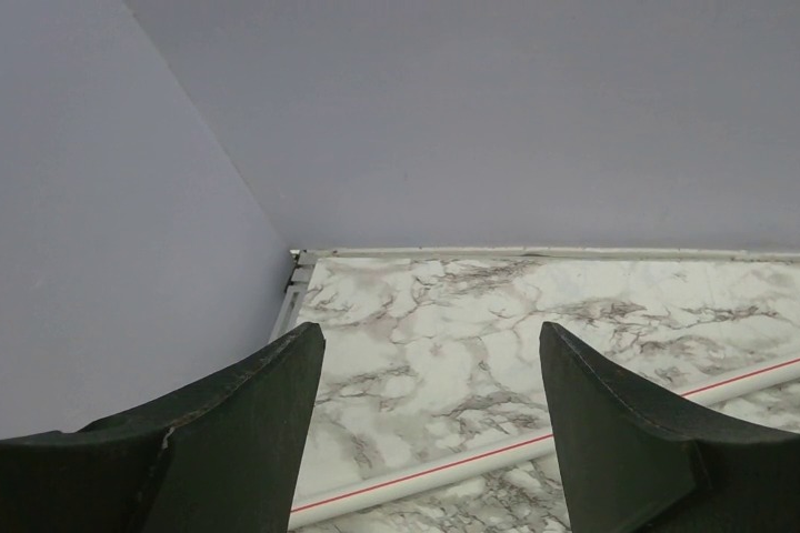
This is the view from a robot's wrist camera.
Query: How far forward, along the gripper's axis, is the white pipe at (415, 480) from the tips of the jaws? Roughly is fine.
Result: 7 centimeters
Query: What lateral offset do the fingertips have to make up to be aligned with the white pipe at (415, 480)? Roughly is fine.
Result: left 3 centimeters
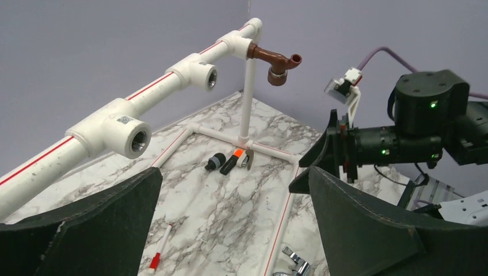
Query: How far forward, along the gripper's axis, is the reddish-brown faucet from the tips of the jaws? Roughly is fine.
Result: 31 centimeters
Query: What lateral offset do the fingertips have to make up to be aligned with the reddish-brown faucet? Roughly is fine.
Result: right 7 centimeters
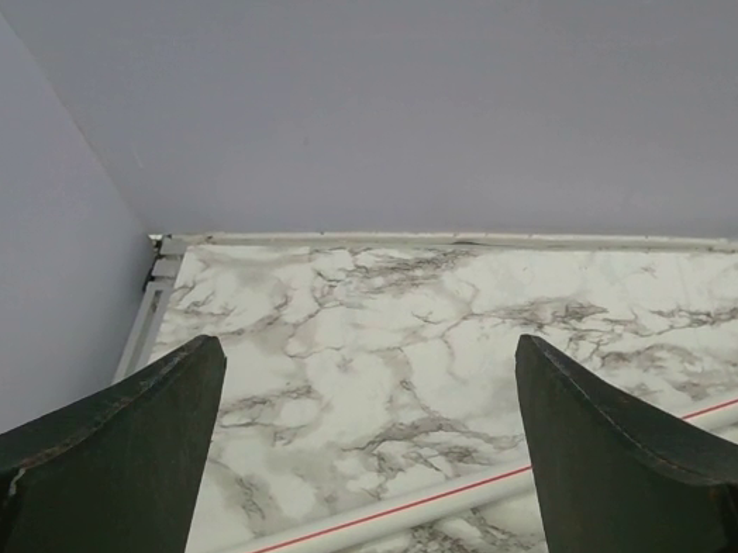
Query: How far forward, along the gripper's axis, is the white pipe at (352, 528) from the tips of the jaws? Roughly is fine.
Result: 7 centimeters
